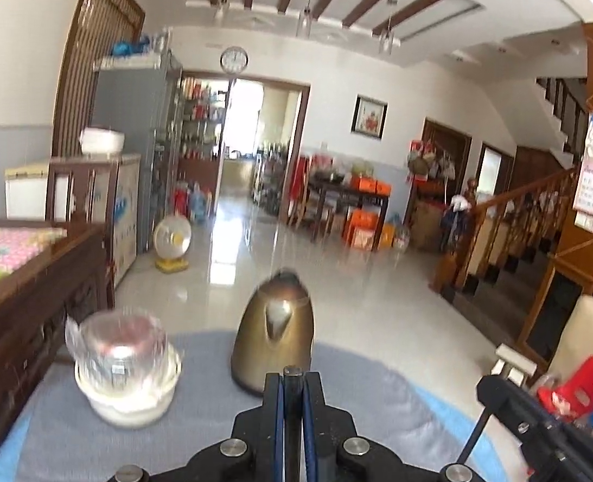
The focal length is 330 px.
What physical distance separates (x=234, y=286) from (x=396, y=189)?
130.69 inches

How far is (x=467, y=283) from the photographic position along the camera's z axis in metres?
2.988

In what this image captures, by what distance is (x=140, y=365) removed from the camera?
41.4cm

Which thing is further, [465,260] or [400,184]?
[400,184]

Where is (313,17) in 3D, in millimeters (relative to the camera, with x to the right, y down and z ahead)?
(217, -2632, 3244)

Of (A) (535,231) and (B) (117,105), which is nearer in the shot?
(B) (117,105)

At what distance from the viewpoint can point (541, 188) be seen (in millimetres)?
2901

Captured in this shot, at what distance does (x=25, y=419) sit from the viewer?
357mm

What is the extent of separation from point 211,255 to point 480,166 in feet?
15.072

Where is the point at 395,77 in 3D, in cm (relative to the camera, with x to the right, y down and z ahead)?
(144.5, -245.1, 436.1)

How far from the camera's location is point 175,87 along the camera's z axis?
3.004m

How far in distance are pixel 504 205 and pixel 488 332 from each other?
131.8 cm

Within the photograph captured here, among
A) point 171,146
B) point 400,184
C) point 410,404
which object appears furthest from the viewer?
point 400,184

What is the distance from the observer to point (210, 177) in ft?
14.660

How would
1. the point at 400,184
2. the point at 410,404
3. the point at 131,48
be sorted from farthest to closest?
1. the point at 400,184
2. the point at 131,48
3. the point at 410,404

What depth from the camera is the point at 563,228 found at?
169.6cm

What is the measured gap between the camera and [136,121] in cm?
245.2

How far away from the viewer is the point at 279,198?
5005 millimetres

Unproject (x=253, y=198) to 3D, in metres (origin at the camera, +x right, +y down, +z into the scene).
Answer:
(-0.657, -0.661, 5.070)

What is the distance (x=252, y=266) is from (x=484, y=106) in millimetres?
4667

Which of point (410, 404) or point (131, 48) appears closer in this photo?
point (410, 404)

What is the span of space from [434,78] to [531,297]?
3.601m

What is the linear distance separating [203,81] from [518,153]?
5.299 m
